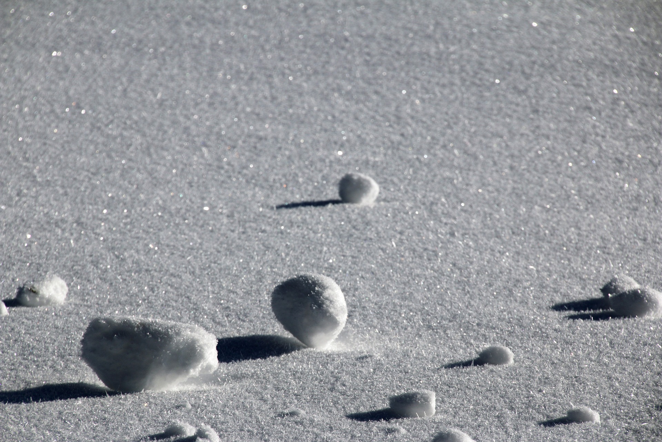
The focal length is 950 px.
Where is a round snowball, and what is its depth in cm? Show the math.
Position in the image: (310, 309)
Edge pixels: (279, 284), (339, 332)
Size in pixels = sqrt((339 - 279)^2 + (332 - 284)^2) = 77 px
Physical size: about 8.1 cm
Depth = focal length * physical size / size in pixels = 950 * 8.1 / 77 = 99.9 cm
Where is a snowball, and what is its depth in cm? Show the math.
Position in the image: (146, 353)
Edge pixels: (82, 351), (215, 354)
Size in pixels = sqrt((215 - 82)^2 + (354 - 351)^2) = 133 px
Physical size: about 12.9 cm
Depth = focal length * physical size / size in pixels = 950 * 12.9 / 133 = 92.1 cm
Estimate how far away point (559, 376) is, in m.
0.96
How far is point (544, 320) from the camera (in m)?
1.08
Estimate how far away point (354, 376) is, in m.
0.95
